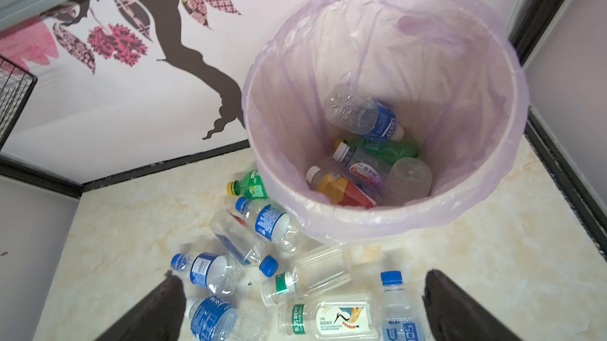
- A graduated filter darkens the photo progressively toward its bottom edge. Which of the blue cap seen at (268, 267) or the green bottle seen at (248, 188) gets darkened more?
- the blue cap
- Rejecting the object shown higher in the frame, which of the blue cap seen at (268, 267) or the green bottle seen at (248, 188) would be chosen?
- the blue cap
